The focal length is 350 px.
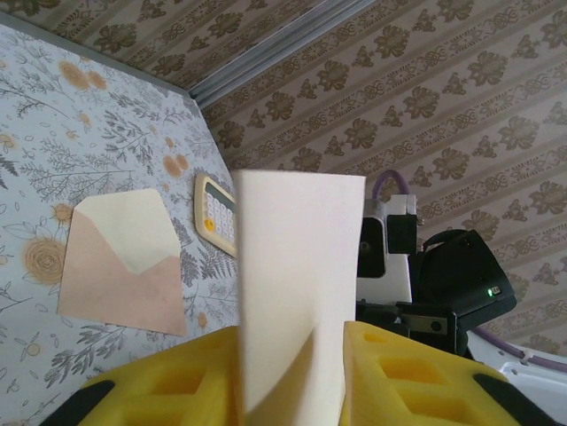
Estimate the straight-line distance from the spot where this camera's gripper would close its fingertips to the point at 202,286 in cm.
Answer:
43.3

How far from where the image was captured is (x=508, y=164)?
68.4 cm

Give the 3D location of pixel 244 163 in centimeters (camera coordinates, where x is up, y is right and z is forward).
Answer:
(11.9, -10.0, 83.0)

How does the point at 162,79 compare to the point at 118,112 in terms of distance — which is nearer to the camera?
the point at 118,112

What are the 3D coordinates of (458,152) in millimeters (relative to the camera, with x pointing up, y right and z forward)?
(126, 354, 706)

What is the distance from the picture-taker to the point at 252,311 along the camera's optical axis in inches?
2.84

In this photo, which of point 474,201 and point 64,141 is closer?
point 64,141

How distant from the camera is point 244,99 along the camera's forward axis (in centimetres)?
81.5

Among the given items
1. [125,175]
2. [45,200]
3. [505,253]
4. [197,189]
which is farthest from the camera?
[505,253]

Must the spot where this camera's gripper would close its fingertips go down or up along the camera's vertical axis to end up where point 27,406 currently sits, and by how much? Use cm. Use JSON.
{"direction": "down", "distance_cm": 10.6}

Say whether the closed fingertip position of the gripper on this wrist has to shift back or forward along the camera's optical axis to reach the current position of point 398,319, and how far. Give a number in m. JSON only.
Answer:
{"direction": "forward", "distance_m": 0.103}

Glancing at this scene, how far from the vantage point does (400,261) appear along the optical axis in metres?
0.226

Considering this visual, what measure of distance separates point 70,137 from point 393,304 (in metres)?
0.392

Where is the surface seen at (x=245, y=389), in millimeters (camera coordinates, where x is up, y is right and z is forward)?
(-38, -9, 74)

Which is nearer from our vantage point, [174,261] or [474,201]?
[174,261]

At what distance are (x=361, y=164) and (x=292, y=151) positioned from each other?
6.28 inches

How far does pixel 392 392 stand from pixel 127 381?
49 mm

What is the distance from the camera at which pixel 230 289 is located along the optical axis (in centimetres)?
56.9

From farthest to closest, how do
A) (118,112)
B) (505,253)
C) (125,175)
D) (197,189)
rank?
(505,253)
(197,189)
(118,112)
(125,175)

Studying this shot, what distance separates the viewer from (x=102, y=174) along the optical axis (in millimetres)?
417

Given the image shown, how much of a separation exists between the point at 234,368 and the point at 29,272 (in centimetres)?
30.1

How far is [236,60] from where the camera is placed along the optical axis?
30.35 inches

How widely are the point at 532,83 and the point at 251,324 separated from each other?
0.808 metres

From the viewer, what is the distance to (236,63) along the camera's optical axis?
0.775 m

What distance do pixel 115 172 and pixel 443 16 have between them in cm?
68.1

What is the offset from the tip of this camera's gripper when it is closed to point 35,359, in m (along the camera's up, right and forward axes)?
(-0.080, -0.198, 0.173)

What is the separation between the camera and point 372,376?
2.52 inches
